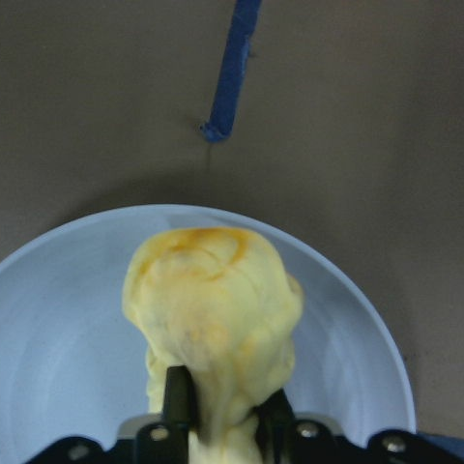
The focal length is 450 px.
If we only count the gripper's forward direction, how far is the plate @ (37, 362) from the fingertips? Still 1.5 inches.
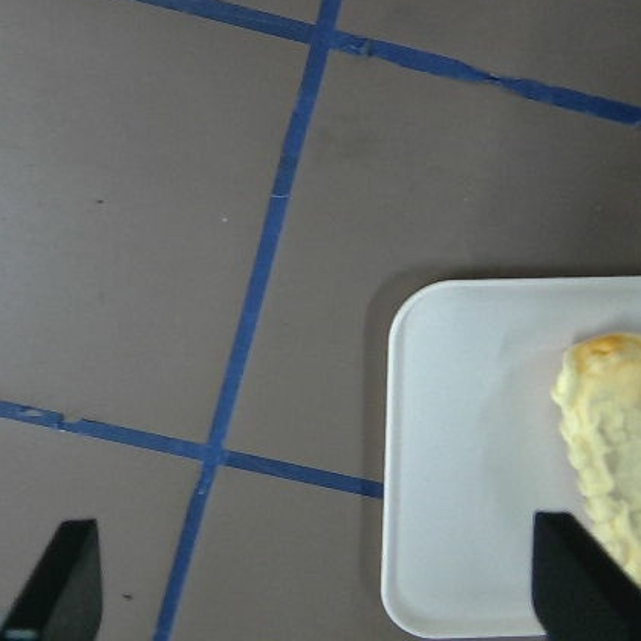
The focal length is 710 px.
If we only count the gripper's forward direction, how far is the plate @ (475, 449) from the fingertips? Still 9.6 inches.
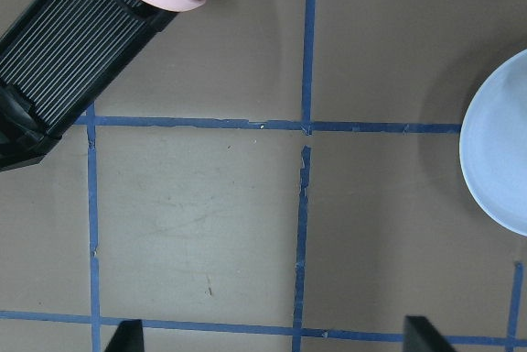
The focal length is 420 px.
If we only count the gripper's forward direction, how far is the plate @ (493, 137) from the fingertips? Still 11.6 inches.
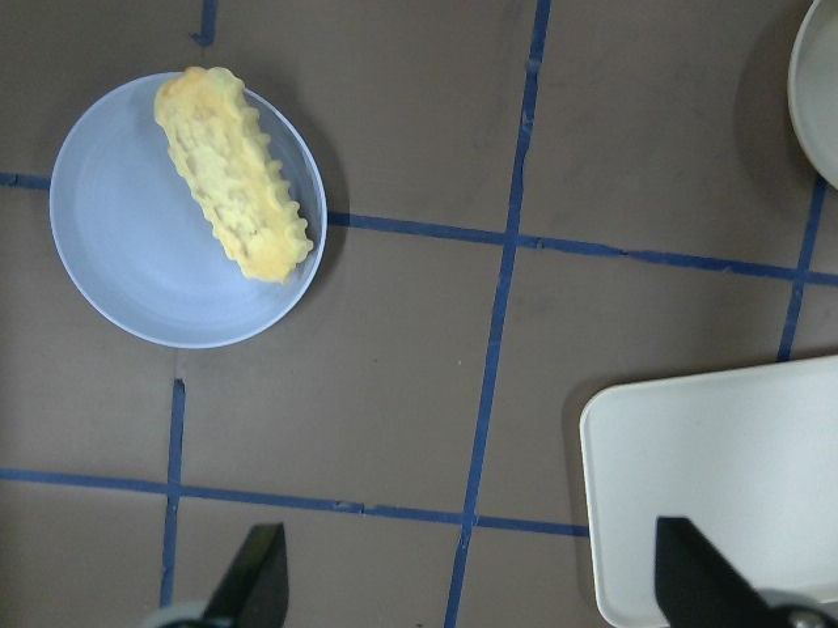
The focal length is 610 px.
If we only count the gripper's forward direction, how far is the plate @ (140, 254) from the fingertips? Still 12.3 inches.
